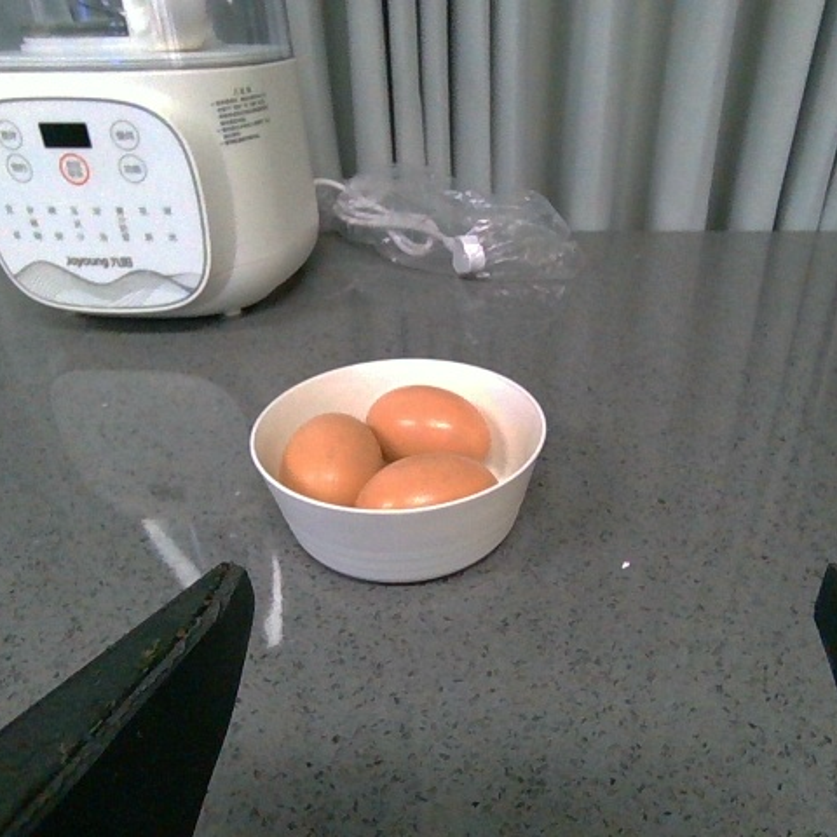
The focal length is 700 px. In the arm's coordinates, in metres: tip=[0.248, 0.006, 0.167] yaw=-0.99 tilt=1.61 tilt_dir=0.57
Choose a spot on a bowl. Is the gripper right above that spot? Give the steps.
Bowl: pixel (405, 532)
Where the gripper would land: below the image
Gap right in the image ≈ -0.031 m
Gap up in the image ≈ 0.117 m
Image right, in the arm's axes = (cos(yaw), sin(yaw)) = (cos(-0.99), sin(-0.99)) = (0.549, -0.836)
Image up, in the arm's axes = (-sin(yaw), cos(yaw)) = (0.836, 0.549)
Move = gap right × image right + gap up × image up = -0.031 × (0.549, -0.836) + 0.117 × (0.836, 0.549) = (0.081, 0.090) m
New position = tip + move = (0.248, 0.006) + (0.081, 0.090) = (0.329, 0.096) m
Distance to move = √(0.081² + 0.090²) = 0.121 m
Lined up (within 0.02 m)? 0.121 ≥ 0.02, so no
